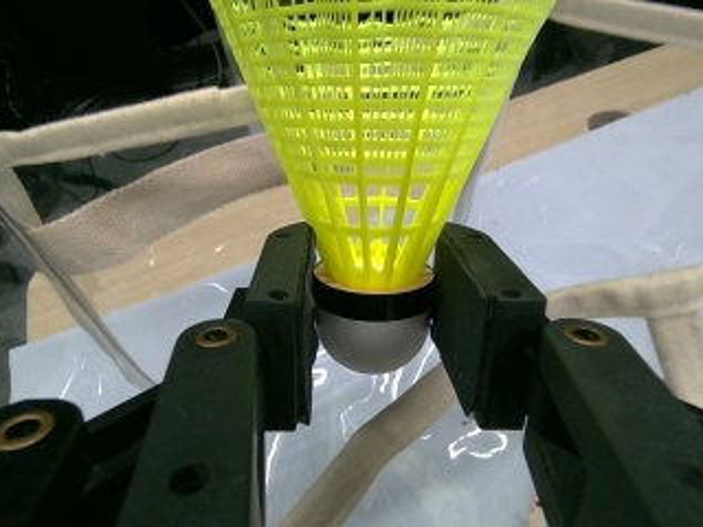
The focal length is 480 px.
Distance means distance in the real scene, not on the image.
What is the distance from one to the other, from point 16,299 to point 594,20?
1536 mm

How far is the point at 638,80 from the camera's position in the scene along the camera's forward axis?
496 mm

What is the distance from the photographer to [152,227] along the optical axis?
18.2 centimetres

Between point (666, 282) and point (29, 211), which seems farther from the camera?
point (29, 211)

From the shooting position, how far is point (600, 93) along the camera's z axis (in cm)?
48.8

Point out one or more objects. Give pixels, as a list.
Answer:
- yellow plastic shuttlecock [378,121]

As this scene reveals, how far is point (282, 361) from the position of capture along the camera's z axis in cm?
7.8

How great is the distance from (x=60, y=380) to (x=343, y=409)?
7.68 inches

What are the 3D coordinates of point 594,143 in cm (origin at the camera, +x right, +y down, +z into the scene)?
(20.9, -10.3, 41.1)

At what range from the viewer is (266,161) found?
0.657 ft

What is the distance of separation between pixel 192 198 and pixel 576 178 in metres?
0.32

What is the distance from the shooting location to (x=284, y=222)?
40.1 centimetres

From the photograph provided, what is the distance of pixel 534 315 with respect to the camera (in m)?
0.08

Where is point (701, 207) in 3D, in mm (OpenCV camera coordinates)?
(264, -42, 360)

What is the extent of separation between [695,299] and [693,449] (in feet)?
0.23

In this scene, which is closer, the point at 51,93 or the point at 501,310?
the point at 501,310

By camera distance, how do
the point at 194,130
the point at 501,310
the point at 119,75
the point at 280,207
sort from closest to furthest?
the point at 501,310, the point at 194,130, the point at 280,207, the point at 119,75

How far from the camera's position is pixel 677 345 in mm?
112
